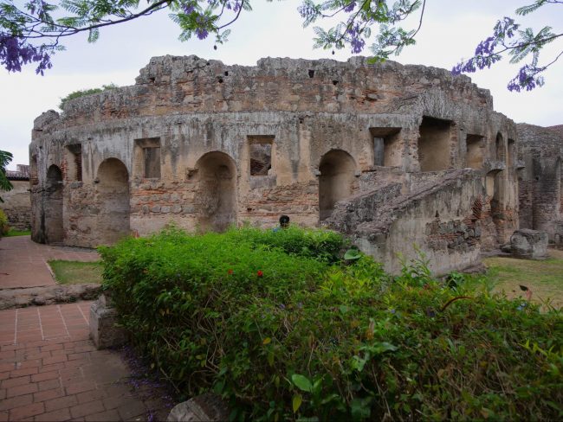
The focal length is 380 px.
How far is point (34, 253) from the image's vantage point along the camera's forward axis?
12367 millimetres

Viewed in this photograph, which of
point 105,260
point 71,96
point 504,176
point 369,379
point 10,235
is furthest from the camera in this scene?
point 71,96

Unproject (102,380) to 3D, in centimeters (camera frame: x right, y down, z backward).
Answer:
(-183, 173, -391)

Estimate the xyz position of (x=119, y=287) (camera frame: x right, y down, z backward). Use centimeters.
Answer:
(-177, 84, -418)

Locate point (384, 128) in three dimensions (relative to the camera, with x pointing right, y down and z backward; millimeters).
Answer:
(3339, -2691, -12453)

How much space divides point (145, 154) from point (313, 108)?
624cm

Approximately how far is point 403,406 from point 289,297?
1.34 meters

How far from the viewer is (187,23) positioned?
4.39 m

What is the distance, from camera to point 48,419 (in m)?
3.22

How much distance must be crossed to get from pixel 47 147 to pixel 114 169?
3785 mm

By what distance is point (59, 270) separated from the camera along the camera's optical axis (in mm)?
9523

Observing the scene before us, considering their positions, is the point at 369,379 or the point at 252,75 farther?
the point at 252,75

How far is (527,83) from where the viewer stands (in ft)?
18.3

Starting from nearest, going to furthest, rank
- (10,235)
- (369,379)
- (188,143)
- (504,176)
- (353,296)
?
(369,379) → (353,296) → (188,143) → (504,176) → (10,235)

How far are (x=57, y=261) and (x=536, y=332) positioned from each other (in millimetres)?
11563

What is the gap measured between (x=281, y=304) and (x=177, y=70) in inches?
466

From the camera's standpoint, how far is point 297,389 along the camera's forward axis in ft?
6.66

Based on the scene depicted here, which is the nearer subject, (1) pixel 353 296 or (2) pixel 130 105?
(1) pixel 353 296

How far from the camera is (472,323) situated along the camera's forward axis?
7.64 feet

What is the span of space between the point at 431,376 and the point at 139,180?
12.2 m

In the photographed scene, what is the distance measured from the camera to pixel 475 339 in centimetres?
212

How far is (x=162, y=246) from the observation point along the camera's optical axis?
452cm

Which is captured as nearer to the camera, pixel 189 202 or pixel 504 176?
pixel 189 202
